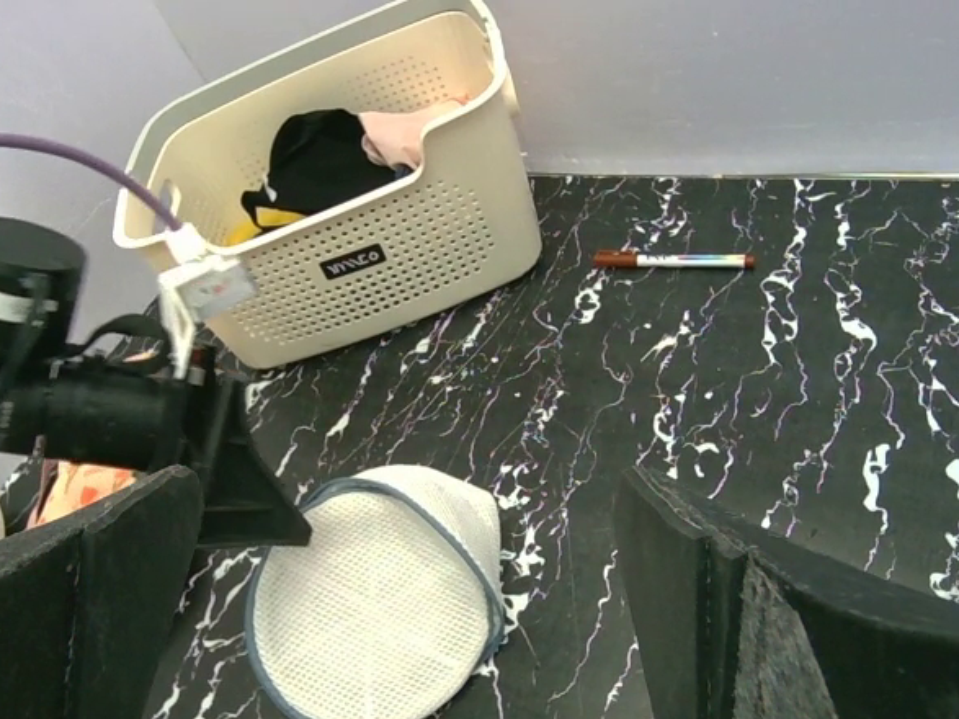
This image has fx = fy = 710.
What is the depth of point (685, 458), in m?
0.52
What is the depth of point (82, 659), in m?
0.10
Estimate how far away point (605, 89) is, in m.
0.69
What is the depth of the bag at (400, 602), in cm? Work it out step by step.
Real size ≈ 16.9 cm
Opposite edges: (246, 613), (502, 596)
Apparent size = √((502 − 246)² + (613 − 596)²) = 257 px
Depth = focal length × real size ÷ apparent size = 710 × 16.9 ÷ 257 = 46.7 cm
